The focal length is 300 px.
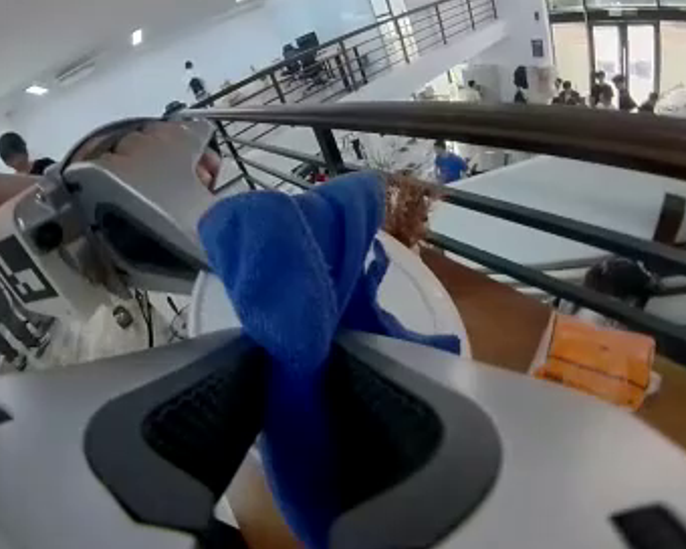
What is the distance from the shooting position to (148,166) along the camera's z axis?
0.124m

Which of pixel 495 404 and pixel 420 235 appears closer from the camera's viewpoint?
pixel 495 404

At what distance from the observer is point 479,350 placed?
50.8cm

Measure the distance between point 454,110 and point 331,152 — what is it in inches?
21.85

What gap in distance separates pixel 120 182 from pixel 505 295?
60.2 cm

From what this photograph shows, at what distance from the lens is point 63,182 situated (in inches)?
4.89

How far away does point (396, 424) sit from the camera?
3.41 inches

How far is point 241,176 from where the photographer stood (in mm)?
1433

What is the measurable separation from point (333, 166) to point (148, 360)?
102.1 centimetres

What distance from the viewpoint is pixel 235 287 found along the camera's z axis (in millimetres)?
98

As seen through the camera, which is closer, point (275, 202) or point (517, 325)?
point (275, 202)

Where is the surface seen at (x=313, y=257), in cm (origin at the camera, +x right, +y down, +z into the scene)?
(-0.9, -0.5, 9.7)

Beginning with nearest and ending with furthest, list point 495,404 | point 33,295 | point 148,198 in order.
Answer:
1. point 495,404
2. point 148,198
3. point 33,295

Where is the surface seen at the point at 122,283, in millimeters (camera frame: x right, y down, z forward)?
(-145, 14, 177)

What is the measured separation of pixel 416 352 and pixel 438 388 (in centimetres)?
1.7

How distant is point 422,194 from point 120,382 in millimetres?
509

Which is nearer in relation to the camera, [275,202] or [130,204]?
[275,202]

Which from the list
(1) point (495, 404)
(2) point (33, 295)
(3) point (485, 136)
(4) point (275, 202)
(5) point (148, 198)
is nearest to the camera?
(1) point (495, 404)

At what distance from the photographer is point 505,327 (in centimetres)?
51.4

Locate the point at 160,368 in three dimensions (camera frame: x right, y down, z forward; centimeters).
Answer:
(-5.0, 2.9, 7.9)

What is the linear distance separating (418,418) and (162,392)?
63 millimetres

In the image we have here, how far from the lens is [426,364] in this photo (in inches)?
3.49

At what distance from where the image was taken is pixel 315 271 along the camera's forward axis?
0.097m
